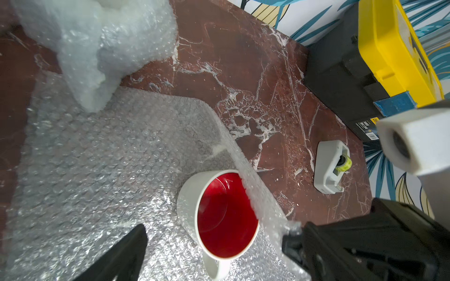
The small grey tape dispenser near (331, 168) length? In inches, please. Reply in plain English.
The real-world length of the small grey tape dispenser near (331, 168) comes to approximately 4.7 inches.
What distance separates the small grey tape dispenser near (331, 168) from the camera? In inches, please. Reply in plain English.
In this image, the depth of the small grey tape dispenser near (331, 168) is roughly 14.3 inches.
